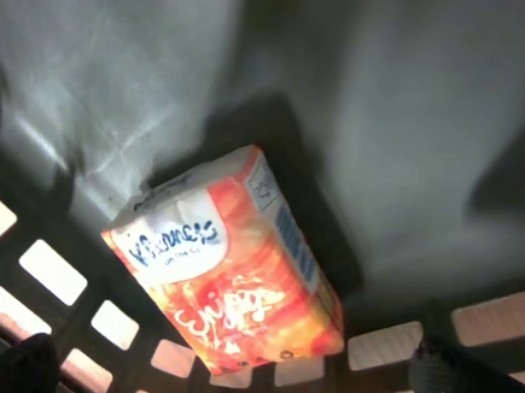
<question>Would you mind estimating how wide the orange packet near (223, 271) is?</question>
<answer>5.3 centimeters</answer>
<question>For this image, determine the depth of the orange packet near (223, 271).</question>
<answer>11.9 centimeters</answer>
